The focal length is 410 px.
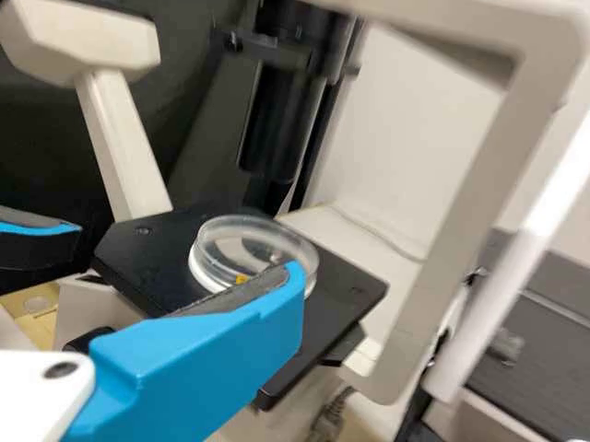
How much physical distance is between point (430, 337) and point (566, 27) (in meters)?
0.16

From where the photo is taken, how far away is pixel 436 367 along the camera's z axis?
278 mm

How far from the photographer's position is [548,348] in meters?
0.39

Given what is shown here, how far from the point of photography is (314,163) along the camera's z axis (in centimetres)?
107.7

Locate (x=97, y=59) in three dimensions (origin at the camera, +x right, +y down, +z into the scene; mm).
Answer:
(-174, -143, 370)

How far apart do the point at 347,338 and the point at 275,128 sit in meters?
0.15

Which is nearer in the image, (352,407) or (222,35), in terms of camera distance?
(222,35)

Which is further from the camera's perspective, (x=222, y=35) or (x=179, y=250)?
(x=179, y=250)

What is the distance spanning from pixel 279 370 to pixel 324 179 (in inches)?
36.37

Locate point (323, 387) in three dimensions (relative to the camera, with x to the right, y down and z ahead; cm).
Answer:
(2.2, 12.4, 31.0)

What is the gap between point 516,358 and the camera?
35.1 centimetres

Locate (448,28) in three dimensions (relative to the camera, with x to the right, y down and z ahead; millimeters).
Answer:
(72, -90, 195)

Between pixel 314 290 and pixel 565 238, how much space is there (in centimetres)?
80.1

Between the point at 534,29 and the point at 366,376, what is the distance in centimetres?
20.8

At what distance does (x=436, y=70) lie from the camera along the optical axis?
0.94 meters

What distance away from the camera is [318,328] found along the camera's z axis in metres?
0.28

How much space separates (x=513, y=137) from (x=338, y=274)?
0.19 meters

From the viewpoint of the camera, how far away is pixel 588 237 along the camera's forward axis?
869 mm

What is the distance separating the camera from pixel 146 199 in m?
0.37

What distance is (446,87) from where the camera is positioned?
3.071ft

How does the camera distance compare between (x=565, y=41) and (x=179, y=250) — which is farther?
(x=179, y=250)

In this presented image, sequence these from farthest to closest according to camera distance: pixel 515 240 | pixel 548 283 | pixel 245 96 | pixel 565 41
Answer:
pixel 245 96 > pixel 548 283 > pixel 515 240 > pixel 565 41

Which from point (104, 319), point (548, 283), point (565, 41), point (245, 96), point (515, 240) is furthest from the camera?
point (245, 96)
